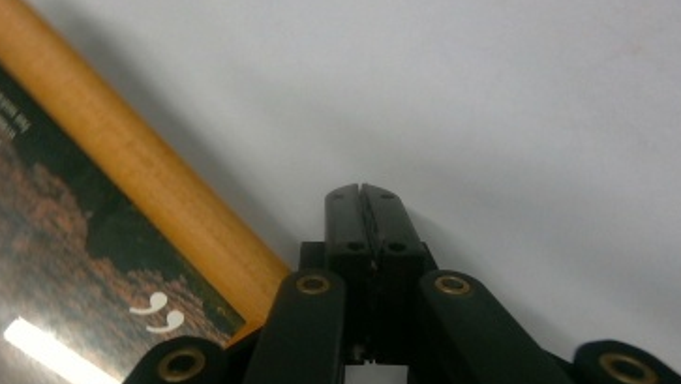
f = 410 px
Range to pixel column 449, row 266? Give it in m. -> ~0.113 metres
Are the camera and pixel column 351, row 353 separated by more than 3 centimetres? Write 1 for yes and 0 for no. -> 1
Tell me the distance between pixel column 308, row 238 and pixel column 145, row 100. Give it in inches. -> ~3.4 inches
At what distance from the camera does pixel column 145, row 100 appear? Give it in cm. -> ~14.0 centimetres
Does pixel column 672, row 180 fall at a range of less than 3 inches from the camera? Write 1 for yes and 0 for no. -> 0
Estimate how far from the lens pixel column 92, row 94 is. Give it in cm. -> ~10.2 centimetres
